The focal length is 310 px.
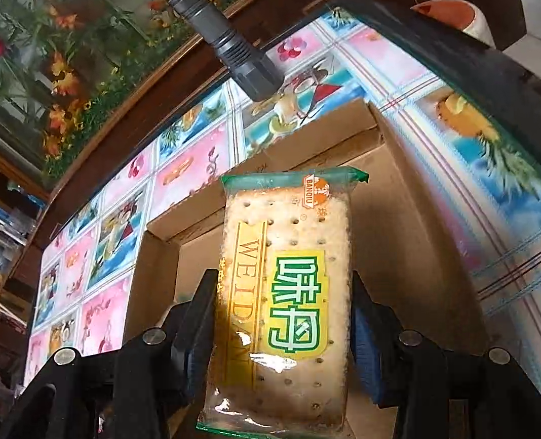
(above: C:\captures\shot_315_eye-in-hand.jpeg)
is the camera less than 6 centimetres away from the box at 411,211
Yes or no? No
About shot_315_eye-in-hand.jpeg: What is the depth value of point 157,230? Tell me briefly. The distance between the lens and point 157,230 is 25.0 centimetres.
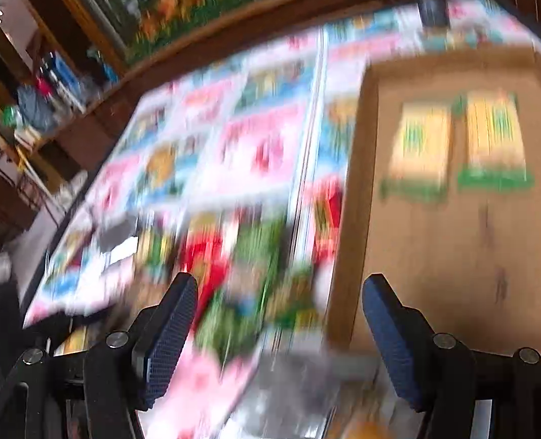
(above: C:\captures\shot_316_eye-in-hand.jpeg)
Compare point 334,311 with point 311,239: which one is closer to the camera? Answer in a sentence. In the comparison between point 334,311 and point 311,239, the closer to the camera is point 334,311.
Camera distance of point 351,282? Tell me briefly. The picture puts point 351,282 at a depth of 19.0 centimetres.
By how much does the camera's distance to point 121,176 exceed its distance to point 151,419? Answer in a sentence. Point 121,176 is farther from the camera than point 151,419 by 28.7 centimetres.
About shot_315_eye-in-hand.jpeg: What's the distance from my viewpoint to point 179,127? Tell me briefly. In camera coordinates, point 179,127 has a depth of 42.2 centimetres.
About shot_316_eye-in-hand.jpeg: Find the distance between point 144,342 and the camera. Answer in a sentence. The estimated depth of point 144,342 from the camera is 7.6 centimetres.
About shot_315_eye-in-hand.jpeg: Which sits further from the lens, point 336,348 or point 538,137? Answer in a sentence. Comparing point 336,348 and point 538,137, the more distant object is point 538,137.
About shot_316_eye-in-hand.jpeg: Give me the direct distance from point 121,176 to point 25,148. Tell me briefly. Going straight from point 121,176 to point 25,148 covers 175.9 centimetres.
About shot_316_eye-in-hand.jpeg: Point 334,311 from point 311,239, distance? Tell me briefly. From point 334,311 to point 311,239 it is 8.3 centimetres.
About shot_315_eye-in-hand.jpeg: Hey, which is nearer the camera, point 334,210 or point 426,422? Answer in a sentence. Weighing point 334,210 against point 426,422 for camera distance, the nearer is point 426,422.
